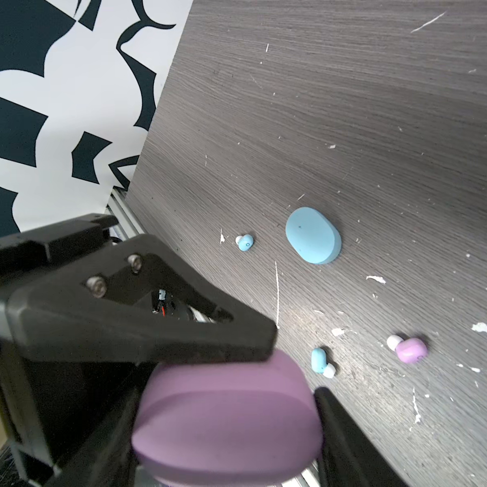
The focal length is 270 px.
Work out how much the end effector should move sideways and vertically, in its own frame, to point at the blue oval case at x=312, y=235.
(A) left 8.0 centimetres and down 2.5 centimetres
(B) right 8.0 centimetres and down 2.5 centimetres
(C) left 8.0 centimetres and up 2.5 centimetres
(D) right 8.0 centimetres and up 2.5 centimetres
B
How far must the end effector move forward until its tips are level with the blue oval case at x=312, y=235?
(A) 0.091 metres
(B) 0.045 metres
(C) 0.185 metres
C
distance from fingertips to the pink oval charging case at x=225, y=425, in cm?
1.7 centimetres
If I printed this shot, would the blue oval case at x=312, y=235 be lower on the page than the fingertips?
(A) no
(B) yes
A
